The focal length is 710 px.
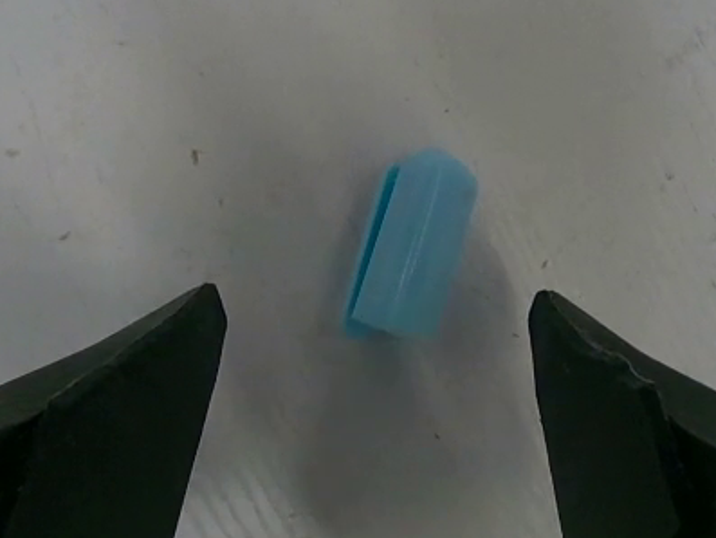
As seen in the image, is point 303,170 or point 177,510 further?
point 303,170

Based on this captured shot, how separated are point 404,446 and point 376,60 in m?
0.092

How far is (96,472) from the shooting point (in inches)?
3.70

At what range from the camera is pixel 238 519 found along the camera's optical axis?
0.558 ft

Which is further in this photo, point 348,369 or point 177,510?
point 348,369

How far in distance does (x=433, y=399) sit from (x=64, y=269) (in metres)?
0.092

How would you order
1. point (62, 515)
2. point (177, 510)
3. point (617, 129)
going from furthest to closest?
point (617, 129)
point (177, 510)
point (62, 515)

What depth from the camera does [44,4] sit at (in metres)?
0.167

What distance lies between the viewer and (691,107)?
165 millimetres

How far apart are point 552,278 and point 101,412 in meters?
0.109

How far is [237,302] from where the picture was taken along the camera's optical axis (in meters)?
0.169

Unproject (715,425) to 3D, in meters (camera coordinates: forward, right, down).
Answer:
(0.078, 0.041, 0.018)

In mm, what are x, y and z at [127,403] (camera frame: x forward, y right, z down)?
(103, -32, 19)

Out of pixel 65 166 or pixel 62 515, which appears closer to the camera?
pixel 62 515

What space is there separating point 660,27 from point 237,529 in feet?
0.515

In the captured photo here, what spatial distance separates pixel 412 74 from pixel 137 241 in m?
0.075

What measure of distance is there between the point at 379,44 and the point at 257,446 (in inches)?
3.90

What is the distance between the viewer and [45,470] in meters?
0.081

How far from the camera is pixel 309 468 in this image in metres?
0.169

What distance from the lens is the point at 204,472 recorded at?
6.69 inches

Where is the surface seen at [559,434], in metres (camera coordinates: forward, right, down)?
(0.123, 0.035, 0.029)

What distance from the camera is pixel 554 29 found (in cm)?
16.5

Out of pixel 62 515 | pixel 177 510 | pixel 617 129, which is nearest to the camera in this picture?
pixel 62 515
